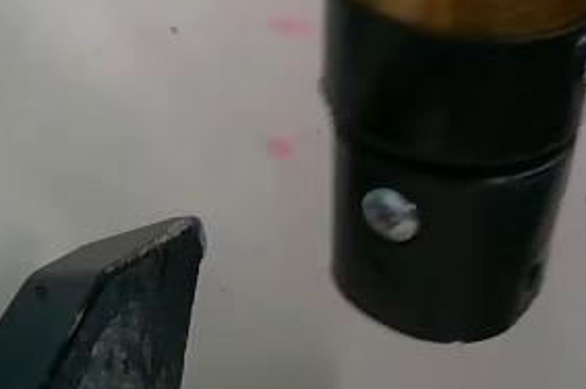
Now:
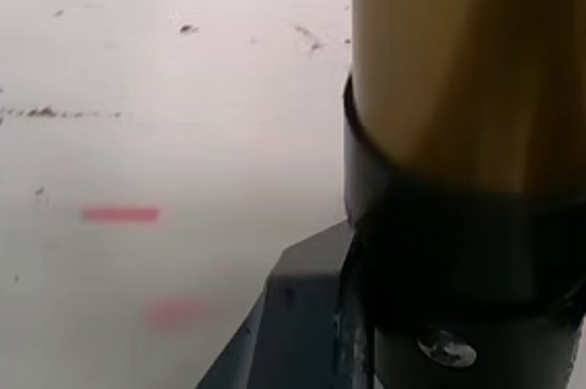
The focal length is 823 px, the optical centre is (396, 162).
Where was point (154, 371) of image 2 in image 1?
[281, 50]
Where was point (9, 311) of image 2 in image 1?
[195, 10]
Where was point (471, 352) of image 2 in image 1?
on the gripper
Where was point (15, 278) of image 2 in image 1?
out of view
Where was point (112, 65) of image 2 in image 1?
out of view
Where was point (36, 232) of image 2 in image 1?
out of view
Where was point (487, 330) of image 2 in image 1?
on the gripper
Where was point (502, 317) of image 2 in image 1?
on the gripper
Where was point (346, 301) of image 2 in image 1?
on the gripper
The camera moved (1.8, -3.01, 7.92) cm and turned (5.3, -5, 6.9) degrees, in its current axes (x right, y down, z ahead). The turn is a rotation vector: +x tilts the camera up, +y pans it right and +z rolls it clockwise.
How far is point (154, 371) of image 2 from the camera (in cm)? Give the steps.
In image 1: (281, 50)
Lens distortion: small
Without the rotation = (281, 50) rotated by (-5.3, 5, -6.9) degrees = (346, 137)
Shift in y = 137 - 371 = -234 px
Pixels from centre = 137 - 162 = -25 px
Depth = (focal length * move down - pixels from centre * move ahead) / shift = (823 * (-3.01) - (-25) * 7.92) / (-234) = (-2477.23 - (-198)) / (-234) = -2279.23 / (-234) = 9.7 cm
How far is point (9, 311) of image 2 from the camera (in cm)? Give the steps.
In image 1: (195, 10)
Lens distortion: small
Without the rotation = (195, 10) rotated by (-5.3, 5, -6.9) degrees = (260, 110)
Shift in x = 260 - 9 = 251 px
Pixels from centre = 260 - 396 = -136 px
Depth = (focal length * move right - pixels from centre * move ahead) / shift = (823 * 1.8 - (-136) * 7.92) / 251 = (1481.4 - (-1077.12)) / 251 = 2558.52 / 251 = 10.2 cm
